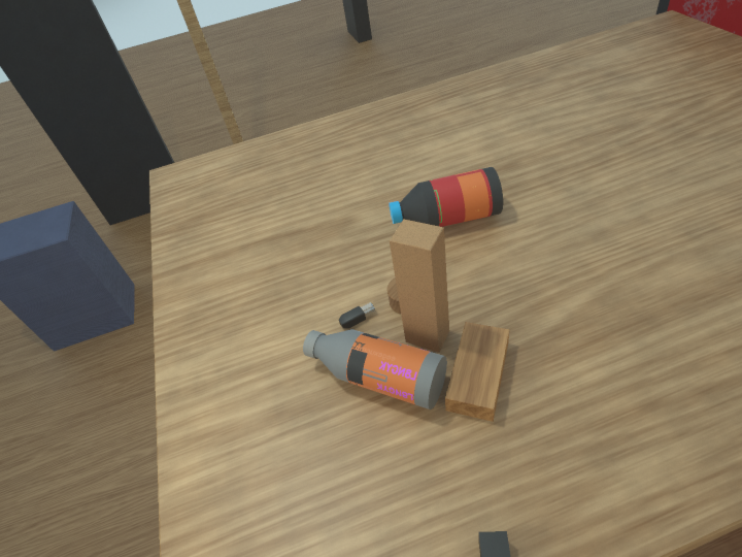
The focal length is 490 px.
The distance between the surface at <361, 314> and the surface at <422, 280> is 13.9 centimetres.
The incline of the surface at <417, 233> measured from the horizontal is 0 degrees.
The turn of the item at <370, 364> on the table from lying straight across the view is 25 degrees.
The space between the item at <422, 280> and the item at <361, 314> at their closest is 5.3 centimetres.
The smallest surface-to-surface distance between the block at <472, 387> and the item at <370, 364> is 0.8 centimetres.
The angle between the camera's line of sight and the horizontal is 46 degrees.
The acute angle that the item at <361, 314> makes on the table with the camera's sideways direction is 29 degrees.
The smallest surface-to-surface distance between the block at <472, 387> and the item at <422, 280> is 1.9 centimetres.
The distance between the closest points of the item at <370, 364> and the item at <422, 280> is 2.4 centimetres.
